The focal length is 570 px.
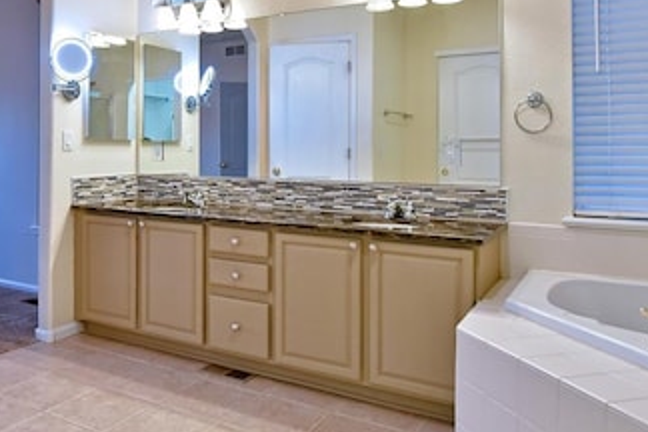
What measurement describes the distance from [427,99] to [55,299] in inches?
94.2

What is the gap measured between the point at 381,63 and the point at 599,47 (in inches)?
39.0

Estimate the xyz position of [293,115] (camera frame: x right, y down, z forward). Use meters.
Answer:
(-0.19, -0.60, 3.26)

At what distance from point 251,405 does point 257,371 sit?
348mm

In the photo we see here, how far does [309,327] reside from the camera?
2789 millimetres

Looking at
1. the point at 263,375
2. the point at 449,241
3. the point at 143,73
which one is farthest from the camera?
the point at 143,73

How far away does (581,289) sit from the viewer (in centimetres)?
262

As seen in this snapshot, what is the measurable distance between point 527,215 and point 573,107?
1.73 ft

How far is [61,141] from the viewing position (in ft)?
10.4

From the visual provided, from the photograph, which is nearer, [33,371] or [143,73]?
[33,371]

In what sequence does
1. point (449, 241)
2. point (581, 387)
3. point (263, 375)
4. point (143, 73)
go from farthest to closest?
point (143, 73)
point (263, 375)
point (449, 241)
point (581, 387)

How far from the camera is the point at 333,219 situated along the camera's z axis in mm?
2987

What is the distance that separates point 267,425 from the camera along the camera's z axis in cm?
248

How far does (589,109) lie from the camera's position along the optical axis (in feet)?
8.81

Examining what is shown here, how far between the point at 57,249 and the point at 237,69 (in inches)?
60.4

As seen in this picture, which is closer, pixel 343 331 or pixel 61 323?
pixel 343 331

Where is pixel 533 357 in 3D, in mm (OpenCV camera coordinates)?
(597, 398, 1859)

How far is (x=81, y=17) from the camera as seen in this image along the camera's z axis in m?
3.19

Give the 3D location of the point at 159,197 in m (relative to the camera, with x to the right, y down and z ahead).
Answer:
(-1.11, -0.13, 3.69)

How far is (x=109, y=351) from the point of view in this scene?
318cm

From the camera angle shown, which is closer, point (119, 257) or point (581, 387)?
point (581, 387)

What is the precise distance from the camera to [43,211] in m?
3.17

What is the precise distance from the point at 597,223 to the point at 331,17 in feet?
5.39
